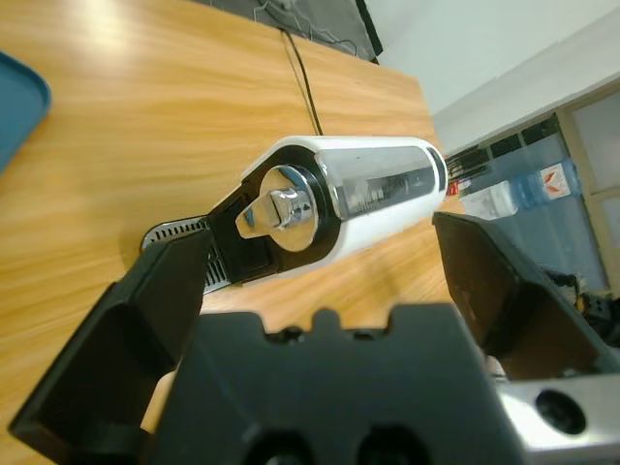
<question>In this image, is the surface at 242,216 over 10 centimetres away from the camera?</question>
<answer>Yes.</answer>
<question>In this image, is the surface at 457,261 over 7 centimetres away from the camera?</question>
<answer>Yes.</answer>
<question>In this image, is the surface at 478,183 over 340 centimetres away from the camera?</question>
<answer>No.</answer>
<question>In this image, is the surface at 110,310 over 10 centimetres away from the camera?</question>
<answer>No.</answer>
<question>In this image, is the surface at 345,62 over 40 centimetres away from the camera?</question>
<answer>Yes.</answer>
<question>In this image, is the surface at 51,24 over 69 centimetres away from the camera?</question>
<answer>No.</answer>
